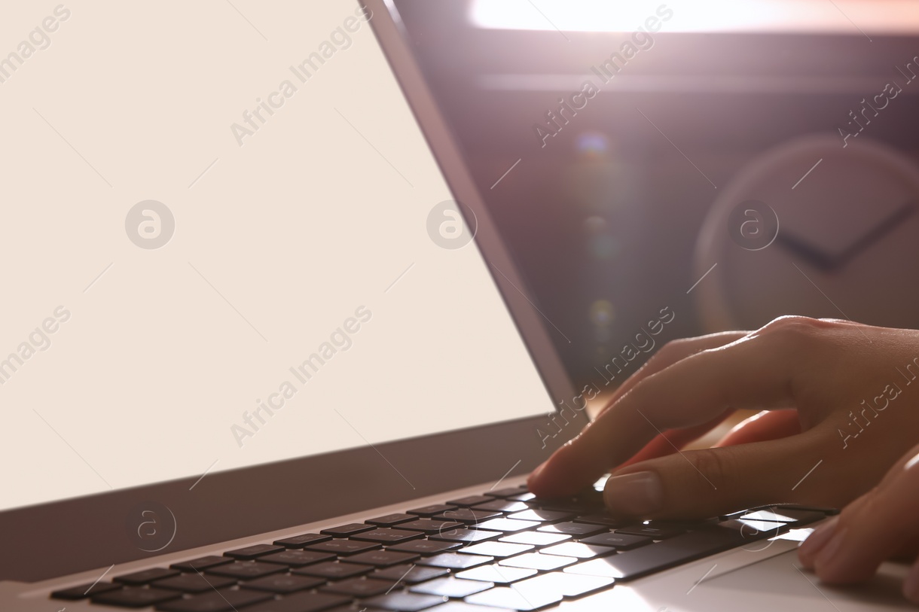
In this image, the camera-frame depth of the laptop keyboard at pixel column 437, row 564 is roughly 0.394m.
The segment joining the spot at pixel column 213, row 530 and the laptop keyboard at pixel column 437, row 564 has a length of 0.077m.
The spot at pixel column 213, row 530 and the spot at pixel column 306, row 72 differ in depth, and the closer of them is the spot at pixel column 213, row 530.
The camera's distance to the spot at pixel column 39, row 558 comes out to 0.389m.
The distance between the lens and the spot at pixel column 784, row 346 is 0.529m.
